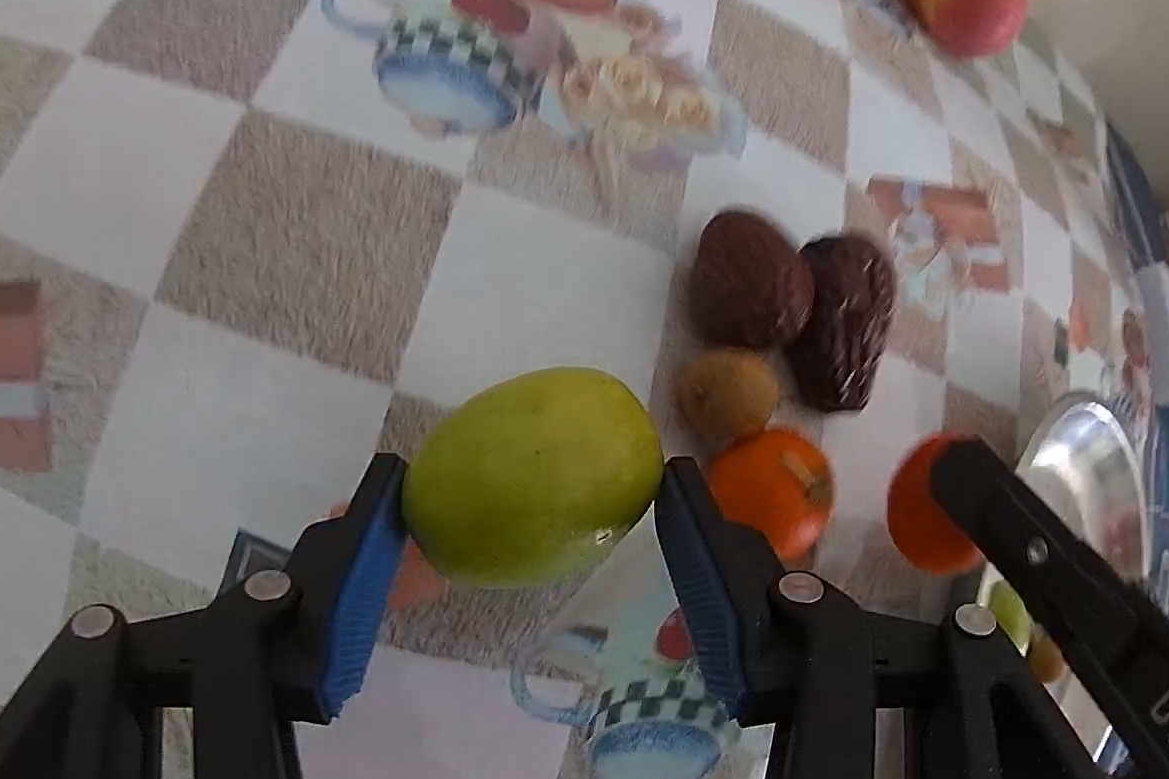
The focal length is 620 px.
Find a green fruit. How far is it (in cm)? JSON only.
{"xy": [534, 475], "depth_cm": 9.7}
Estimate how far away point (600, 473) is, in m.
0.100
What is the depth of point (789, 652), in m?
0.066
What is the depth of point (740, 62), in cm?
20.6
